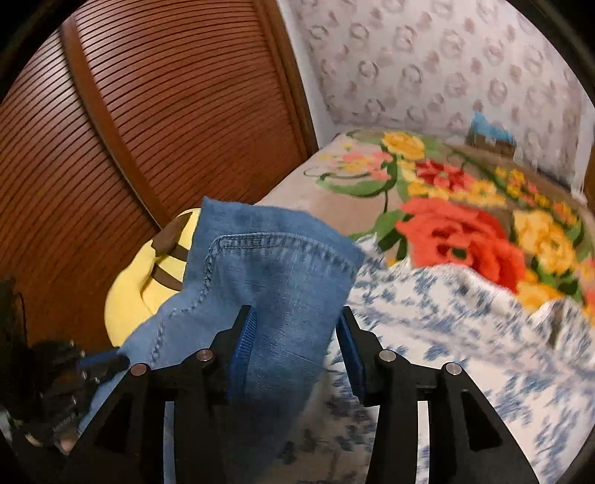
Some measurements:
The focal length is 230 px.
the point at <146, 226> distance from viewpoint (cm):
50
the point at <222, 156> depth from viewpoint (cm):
60
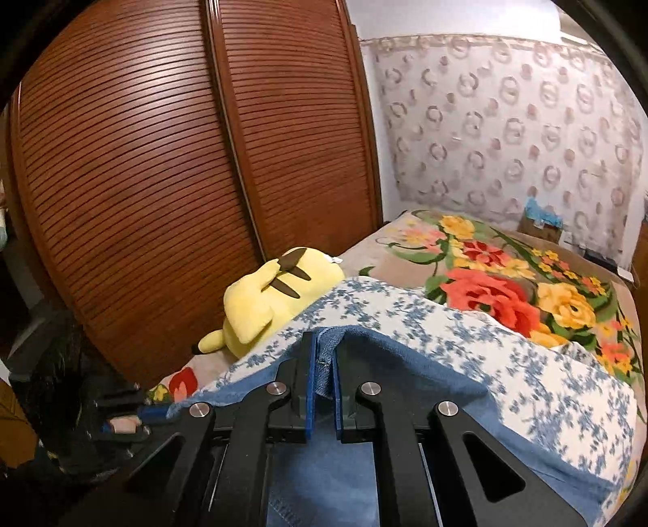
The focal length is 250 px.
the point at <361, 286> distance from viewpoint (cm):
47
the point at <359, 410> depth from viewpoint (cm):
7
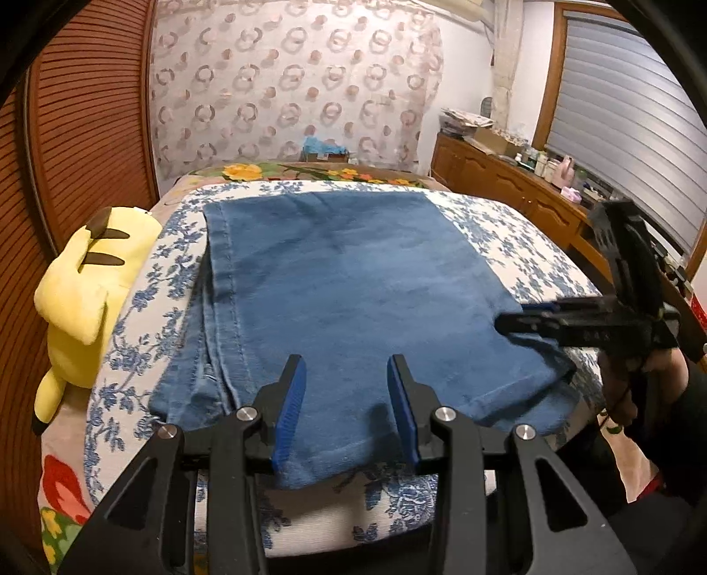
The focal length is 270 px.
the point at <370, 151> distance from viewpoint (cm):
195
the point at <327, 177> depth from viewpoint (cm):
122
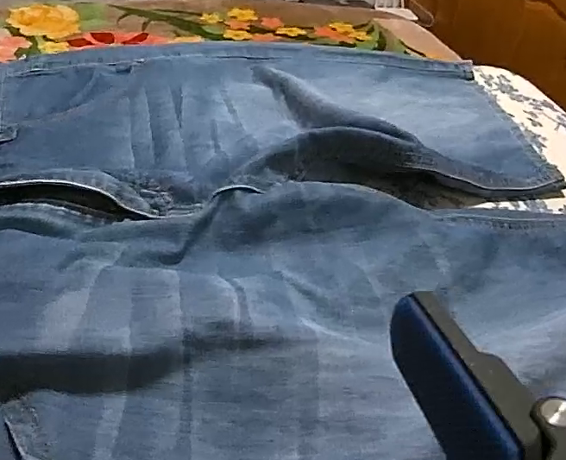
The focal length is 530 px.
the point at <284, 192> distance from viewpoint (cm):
31
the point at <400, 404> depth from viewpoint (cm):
22
